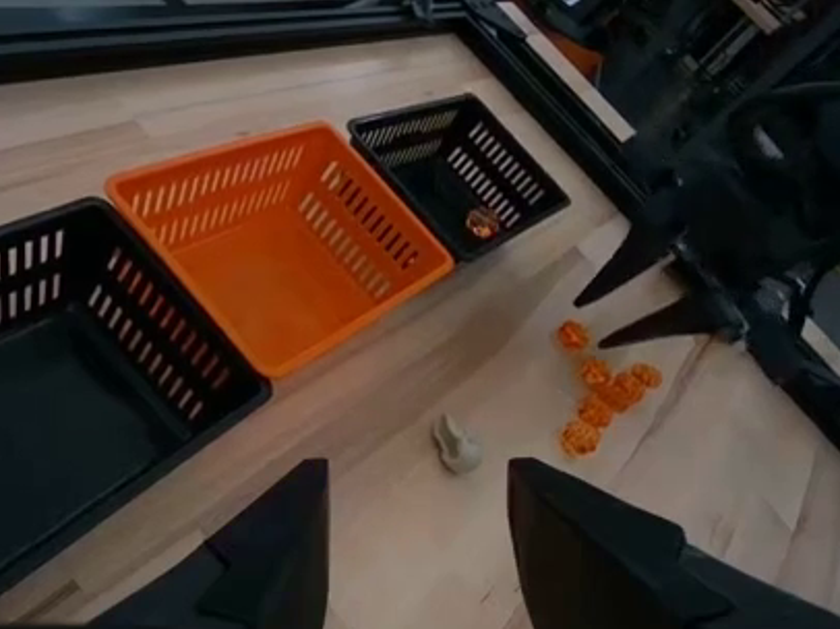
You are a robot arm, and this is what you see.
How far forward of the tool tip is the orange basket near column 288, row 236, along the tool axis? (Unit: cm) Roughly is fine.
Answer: approx. 31 centimeters
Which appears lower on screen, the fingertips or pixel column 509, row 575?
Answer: pixel column 509, row 575
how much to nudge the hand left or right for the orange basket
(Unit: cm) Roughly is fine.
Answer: left 6 centimeters
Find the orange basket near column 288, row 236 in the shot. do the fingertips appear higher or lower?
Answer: lower
